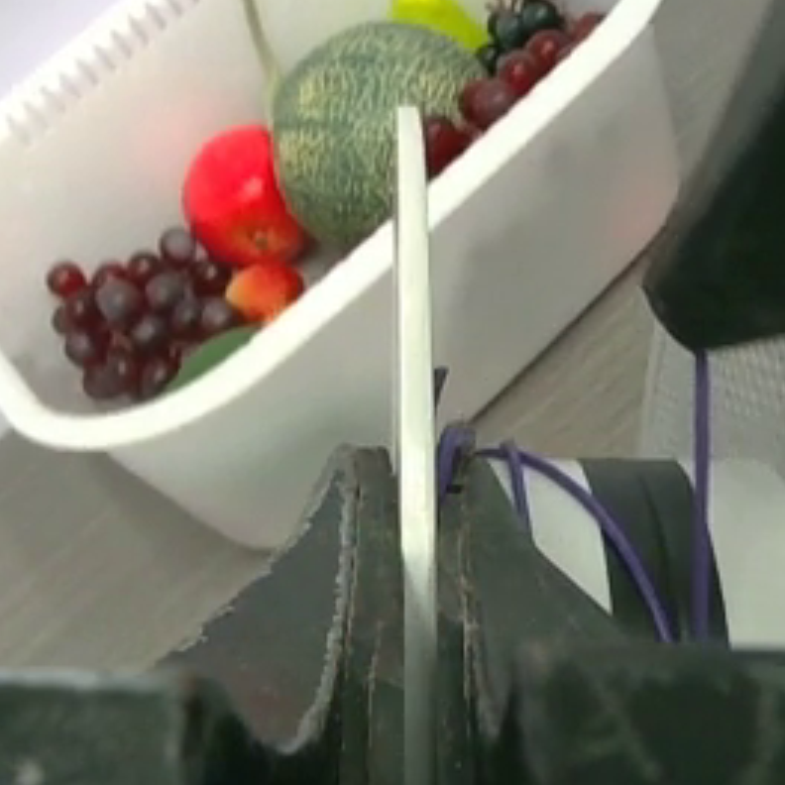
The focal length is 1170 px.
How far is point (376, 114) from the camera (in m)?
0.535
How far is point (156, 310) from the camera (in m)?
0.569
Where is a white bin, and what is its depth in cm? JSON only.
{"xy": [66, 170], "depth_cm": 61.7}
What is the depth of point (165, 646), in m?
0.538
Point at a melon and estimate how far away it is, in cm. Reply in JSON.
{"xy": [331, 108], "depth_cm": 54.0}
